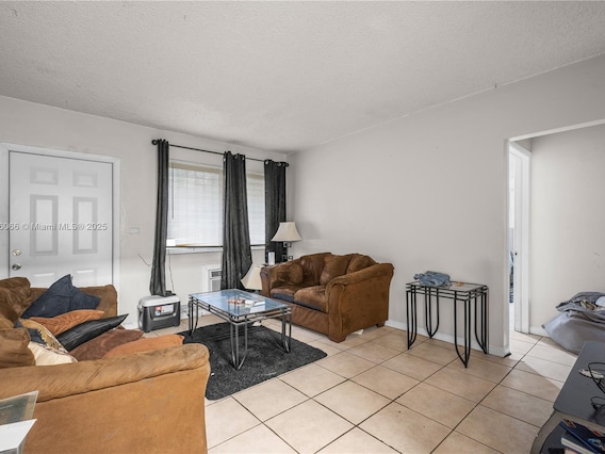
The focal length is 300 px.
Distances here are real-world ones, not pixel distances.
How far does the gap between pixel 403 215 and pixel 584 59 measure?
212 cm

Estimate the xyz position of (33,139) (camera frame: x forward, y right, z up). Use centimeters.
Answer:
(344, -297, 97)

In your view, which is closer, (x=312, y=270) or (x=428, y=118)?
(x=428, y=118)

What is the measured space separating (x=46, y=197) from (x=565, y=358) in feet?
18.7

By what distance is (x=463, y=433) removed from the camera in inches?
71.6

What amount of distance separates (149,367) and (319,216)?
3.97 metres

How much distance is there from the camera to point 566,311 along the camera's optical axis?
3.13 metres

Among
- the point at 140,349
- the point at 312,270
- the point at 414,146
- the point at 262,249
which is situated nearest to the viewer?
the point at 140,349

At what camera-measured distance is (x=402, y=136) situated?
3801mm

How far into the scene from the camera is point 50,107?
353cm

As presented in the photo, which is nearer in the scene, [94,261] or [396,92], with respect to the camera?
[396,92]

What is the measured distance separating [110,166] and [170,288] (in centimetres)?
179

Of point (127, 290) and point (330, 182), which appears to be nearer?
point (127, 290)

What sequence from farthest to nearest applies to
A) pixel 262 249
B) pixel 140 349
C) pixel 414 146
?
pixel 262 249 > pixel 414 146 > pixel 140 349

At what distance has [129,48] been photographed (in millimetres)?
2385

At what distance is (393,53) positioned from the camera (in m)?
2.40

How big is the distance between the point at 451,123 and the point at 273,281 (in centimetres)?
301

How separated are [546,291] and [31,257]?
590 centimetres

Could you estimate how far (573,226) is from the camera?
3.28 meters

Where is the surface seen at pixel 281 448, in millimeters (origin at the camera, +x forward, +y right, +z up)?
(1723, -115, -1256)

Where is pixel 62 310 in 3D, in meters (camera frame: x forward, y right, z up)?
(2.41, -1.86, -0.65)

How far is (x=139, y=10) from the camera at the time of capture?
1.97 meters

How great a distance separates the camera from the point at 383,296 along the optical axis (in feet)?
12.5
